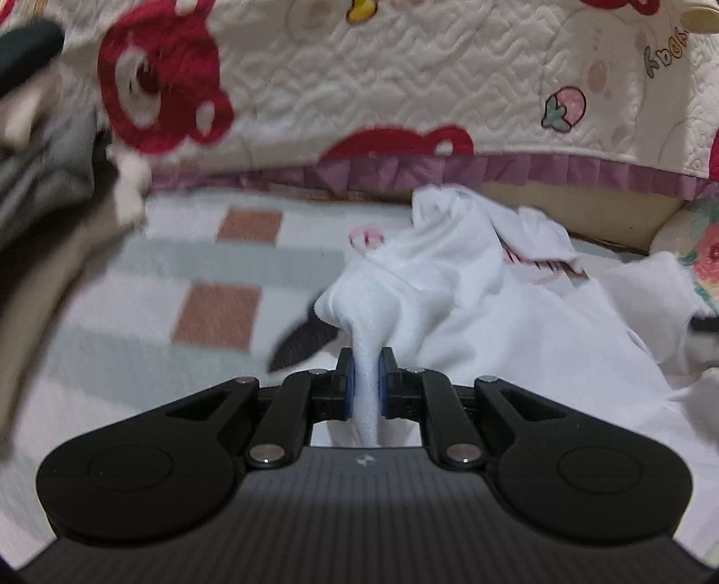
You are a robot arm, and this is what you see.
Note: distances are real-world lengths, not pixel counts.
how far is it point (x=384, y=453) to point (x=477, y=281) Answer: Approximately 0.247 m.
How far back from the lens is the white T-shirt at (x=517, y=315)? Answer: 0.271 m from the camera.
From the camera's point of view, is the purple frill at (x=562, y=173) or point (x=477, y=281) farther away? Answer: Looks like the purple frill at (x=562, y=173).
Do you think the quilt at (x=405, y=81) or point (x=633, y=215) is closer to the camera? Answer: The quilt at (x=405, y=81) is closer to the camera.
